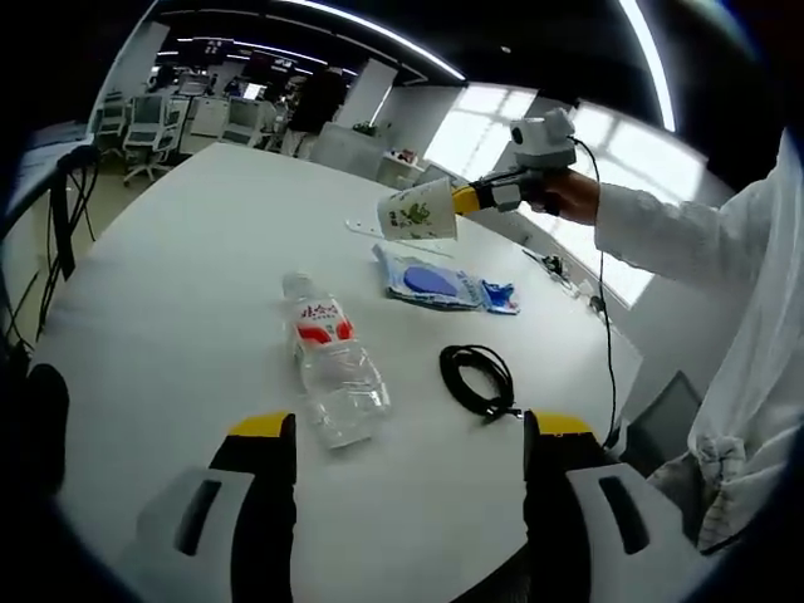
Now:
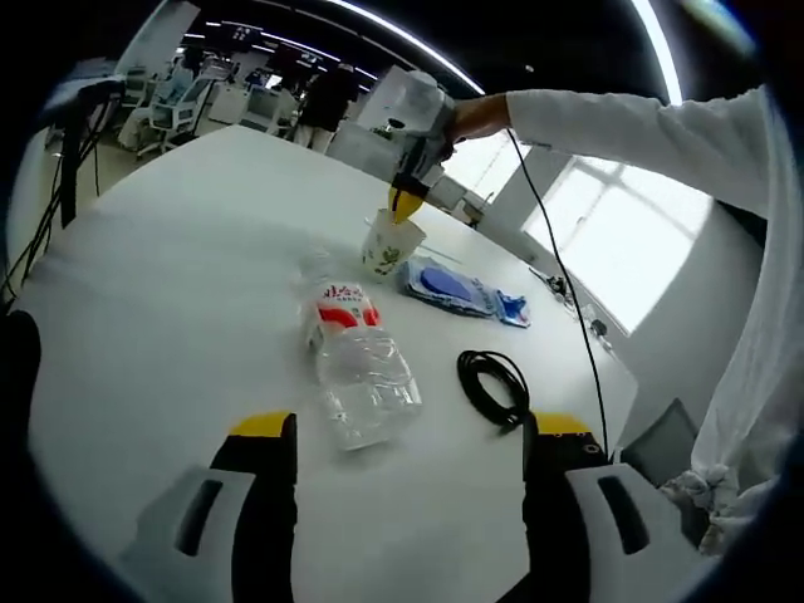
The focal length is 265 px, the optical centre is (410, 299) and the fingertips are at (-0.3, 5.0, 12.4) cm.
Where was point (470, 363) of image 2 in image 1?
[452, 358]
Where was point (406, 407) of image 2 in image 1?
[379, 408]
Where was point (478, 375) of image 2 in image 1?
[460, 369]
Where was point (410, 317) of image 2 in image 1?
[391, 319]
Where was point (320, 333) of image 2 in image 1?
[301, 349]
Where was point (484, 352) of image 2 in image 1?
[467, 346]
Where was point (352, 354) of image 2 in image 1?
[329, 366]
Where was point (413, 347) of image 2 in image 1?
[394, 349]
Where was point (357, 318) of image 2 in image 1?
[330, 334]
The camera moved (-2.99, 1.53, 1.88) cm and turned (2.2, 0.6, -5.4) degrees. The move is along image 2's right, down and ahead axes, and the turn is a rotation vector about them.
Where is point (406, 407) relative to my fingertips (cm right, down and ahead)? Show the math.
Same point in image 1: (379, 408)
Lens distortion: small
With the camera's turn undone = (379, 408) rotated by (-2.2, -0.6, 5.4) degrees = (365, 417)
Disparity in x = 365 - 406 = -41 px
Pixels from centre = 365 - 410 = -45 px
Depth = (focal length * move right - pixels from centre * move ahead) / disparity = (265 * (-2.99) - (-45) * 1.88) / (-41) = (-792.35 - (-84.6)) / (-41) = -707.75 / (-41) = 17.3 cm
Right of the camera ~ -0.3 cm
Down from the camera ~ 7.4 cm
Offset = (right, down, depth) - fingertips = (-0.3, 7.4, 17.3) - (-0.3, 5.0, 12.4) = (0.0, 2.4, 4.9) cm
Would closing now pinch that exact spot? no
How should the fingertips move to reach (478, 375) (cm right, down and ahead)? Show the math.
Same point in image 1: (460, 369)
Lens distortion: small
With the camera's turn undone = (460, 369) rotated by (-2.2, -0.6, 5.4) degrees = (450, 384)
Disparity in x = 450 - 478 = -28 px
Pixels from centre = 450 - 410 = 40 px
Depth = (focal length * move right - pixels from centre * move ahead) / disparity = (265 * (-2.99) - 40 * 1.88) / (-28) = (-792.35 - 75.2) / (-28) = -867.55 / (-28) = 31.0 cm
Right of the camera ~ 8.4 cm
Down from the camera ~ 9.4 cm
Offset = (right, down, depth) - fingertips = (8.4, 9.4, 31.0) - (-0.3, 5.0, 12.4) = (8.7, 4.4, 18.6) cm
Would closing now pinch that exact spot? no
